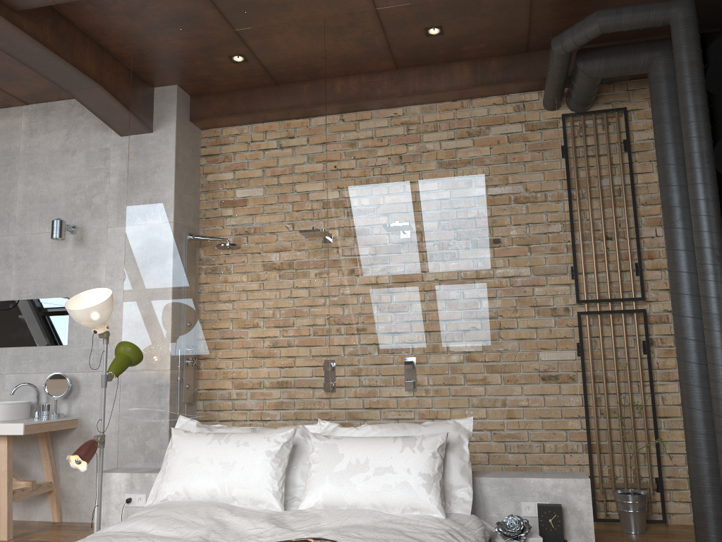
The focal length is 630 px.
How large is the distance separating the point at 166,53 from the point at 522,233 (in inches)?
107

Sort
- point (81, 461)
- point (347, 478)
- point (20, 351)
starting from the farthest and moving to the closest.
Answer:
point (20, 351), point (81, 461), point (347, 478)

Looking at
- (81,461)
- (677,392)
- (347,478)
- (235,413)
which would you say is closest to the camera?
(347,478)

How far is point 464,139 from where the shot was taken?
12.4 feet

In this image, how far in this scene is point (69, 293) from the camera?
4.96 meters

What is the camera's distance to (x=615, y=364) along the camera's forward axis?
4.30 metres

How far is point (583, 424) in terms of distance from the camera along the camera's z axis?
172 inches

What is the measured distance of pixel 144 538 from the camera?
2547mm

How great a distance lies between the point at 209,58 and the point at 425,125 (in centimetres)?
159

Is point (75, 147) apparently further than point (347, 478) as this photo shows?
Yes

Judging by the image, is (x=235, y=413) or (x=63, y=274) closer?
(x=235, y=413)

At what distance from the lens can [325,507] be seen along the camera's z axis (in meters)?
3.01

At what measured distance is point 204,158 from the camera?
4155mm

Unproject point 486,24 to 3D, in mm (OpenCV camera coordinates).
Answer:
(776, -1519, 3854)

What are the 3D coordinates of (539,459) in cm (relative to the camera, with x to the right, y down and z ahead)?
(97, 103, 342)

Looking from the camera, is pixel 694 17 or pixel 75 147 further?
pixel 75 147

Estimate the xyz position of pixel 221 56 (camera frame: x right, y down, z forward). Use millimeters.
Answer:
(-949, -1456, 4240)

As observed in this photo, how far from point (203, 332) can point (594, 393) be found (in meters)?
2.67

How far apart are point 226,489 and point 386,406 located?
1.02 meters

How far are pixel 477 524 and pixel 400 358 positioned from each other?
105cm

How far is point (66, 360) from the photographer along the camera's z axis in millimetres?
4875

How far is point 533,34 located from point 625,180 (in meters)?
1.34

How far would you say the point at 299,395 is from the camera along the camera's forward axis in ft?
12.4
